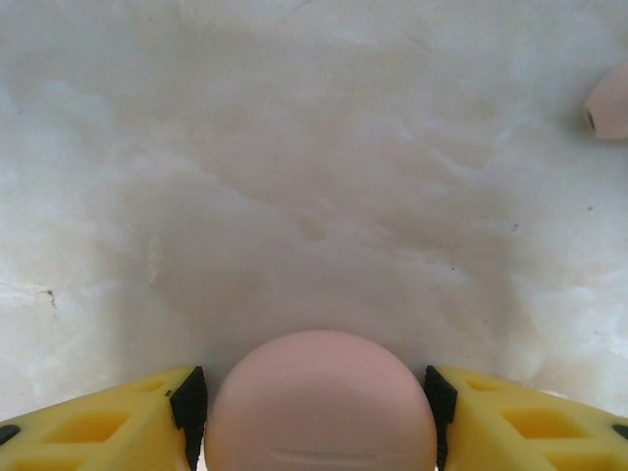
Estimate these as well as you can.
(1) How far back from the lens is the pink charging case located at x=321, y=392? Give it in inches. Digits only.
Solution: 3
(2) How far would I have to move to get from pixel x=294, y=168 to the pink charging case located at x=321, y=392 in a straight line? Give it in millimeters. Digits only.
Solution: 45
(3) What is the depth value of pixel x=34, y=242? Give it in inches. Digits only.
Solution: 3
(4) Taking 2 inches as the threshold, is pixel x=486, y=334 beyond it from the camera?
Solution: yes
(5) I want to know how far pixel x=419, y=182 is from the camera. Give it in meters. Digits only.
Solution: 0.08
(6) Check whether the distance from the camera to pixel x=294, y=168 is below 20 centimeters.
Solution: yes
